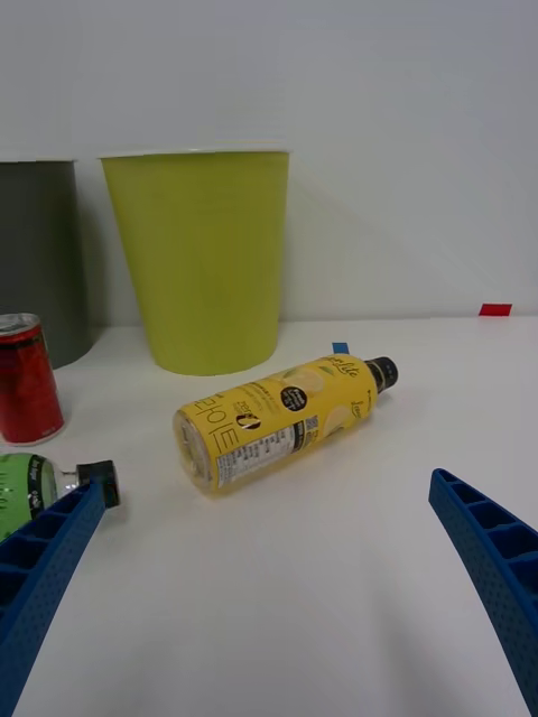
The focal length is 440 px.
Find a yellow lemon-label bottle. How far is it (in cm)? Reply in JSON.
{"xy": [219, 441], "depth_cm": 29.0}
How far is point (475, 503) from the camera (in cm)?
12.4
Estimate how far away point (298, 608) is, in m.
0.236
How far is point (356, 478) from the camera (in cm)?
33.0
